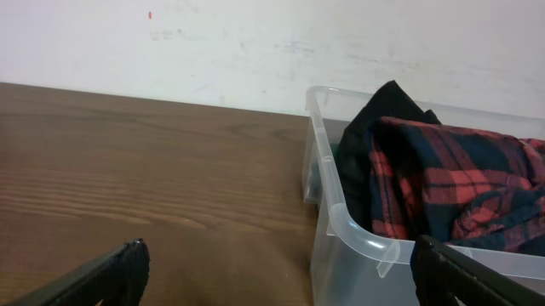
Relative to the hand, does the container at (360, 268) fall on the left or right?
right
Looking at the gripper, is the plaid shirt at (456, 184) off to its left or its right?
right
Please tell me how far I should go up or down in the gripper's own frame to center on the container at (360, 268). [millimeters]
down: 70
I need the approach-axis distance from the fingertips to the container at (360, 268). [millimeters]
54
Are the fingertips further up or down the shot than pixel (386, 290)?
up
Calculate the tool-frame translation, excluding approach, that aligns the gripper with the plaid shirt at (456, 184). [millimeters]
right: 135 and down: 37
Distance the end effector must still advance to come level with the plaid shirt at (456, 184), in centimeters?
10.1
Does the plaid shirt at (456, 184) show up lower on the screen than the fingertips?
no
